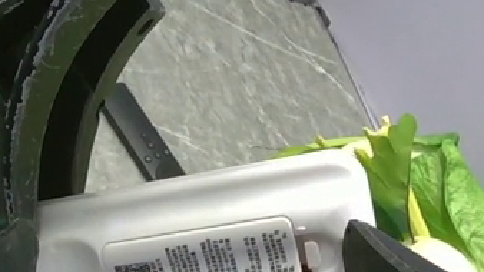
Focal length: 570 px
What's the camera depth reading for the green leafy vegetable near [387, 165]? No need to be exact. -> 0.45 metres.
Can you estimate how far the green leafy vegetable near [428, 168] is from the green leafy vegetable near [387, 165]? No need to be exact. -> 0.09 metres.
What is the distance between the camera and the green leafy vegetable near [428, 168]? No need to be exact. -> 0.52 metres.
